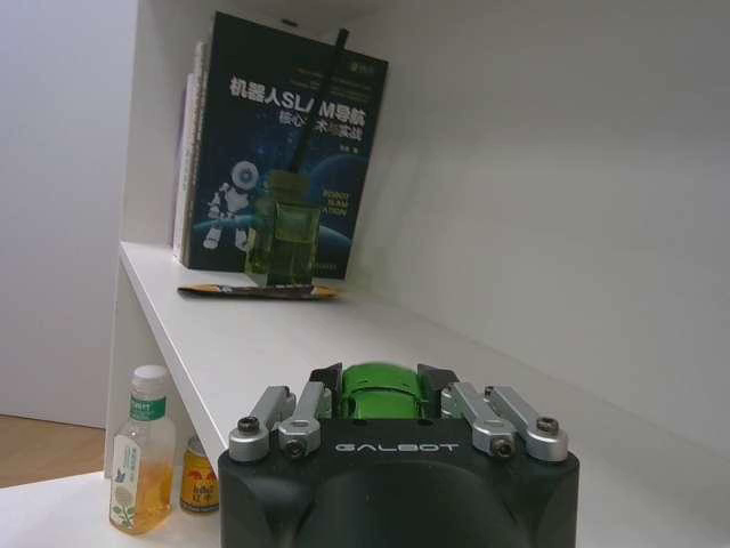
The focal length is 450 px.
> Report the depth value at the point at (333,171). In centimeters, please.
The camera is 51.6 cm from the point at (333,171).
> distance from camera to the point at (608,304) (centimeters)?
The depth is 28.7 cm.
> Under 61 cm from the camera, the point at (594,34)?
Yes.
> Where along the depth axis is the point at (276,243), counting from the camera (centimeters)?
Its depth is about 42.3 cm.
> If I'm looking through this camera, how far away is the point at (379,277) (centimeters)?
Maybe 50.3 cm.
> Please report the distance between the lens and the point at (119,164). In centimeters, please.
Its depth is about 175.0 cm.
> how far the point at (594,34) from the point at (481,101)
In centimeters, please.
Around 10.0 cm.
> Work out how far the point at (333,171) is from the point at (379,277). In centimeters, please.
13.4 cm
